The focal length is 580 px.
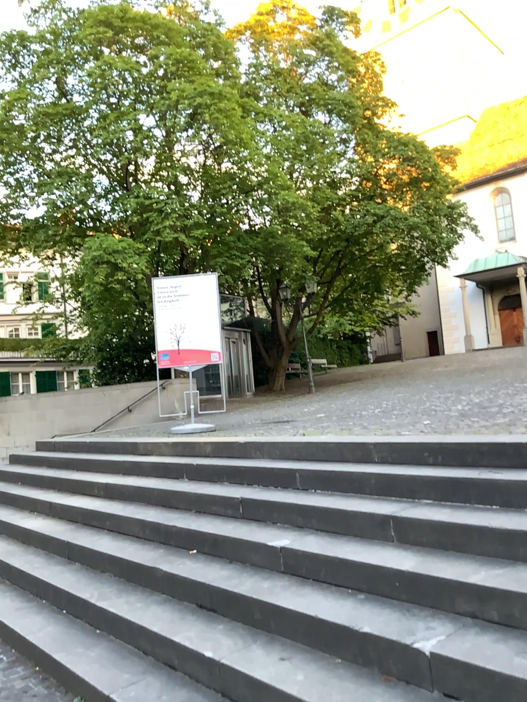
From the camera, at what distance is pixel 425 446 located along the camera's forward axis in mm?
3588

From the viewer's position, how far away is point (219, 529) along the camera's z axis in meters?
3.75

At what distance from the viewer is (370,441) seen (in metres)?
3.89

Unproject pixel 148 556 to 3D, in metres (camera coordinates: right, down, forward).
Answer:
(-0.76, 1.43, 3.89)

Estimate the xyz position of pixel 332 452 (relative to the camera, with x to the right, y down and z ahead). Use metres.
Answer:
(0.49, 0.77, 4.12)

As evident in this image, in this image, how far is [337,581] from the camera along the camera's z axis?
2.88 metres

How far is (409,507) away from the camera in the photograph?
3.15 m

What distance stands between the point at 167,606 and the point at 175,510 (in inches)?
43.7

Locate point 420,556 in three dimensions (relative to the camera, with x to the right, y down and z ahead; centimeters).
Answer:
(73, 99, 271)

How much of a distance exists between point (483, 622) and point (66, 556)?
3200 mm

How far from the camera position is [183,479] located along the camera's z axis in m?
4.82

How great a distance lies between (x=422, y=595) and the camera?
8.28 feet

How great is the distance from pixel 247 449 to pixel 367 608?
2.28 meters

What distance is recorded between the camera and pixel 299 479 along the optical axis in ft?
13.2

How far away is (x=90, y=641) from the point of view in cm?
329

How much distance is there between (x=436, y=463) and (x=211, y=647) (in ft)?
5.37
